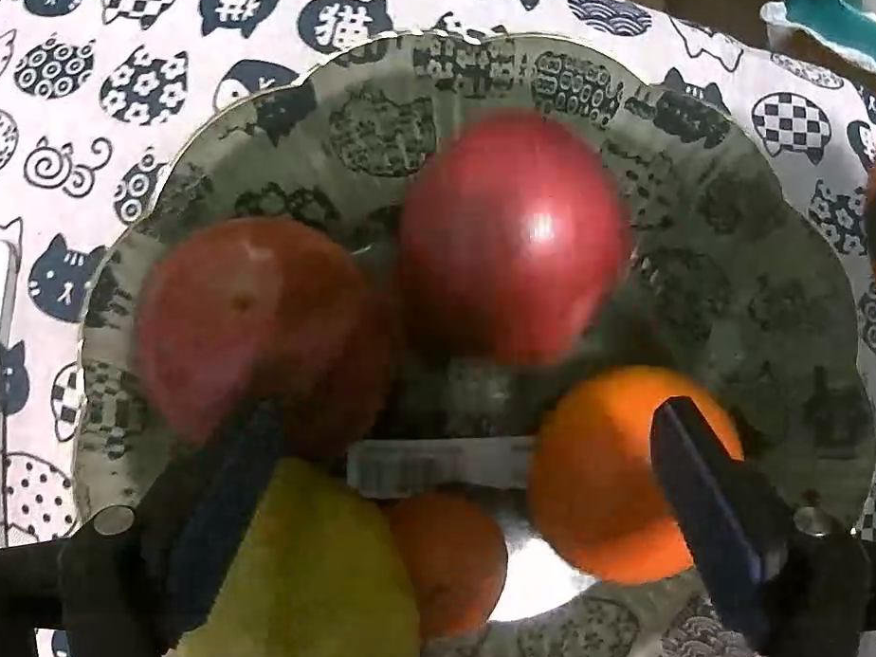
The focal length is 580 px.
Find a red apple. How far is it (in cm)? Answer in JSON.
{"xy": [515, 228], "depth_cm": 14.5}
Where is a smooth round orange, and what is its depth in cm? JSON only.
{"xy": [599, 507], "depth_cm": 14.1}
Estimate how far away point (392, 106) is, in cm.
22.4
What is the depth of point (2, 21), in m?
0.206
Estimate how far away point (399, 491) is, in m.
0.184
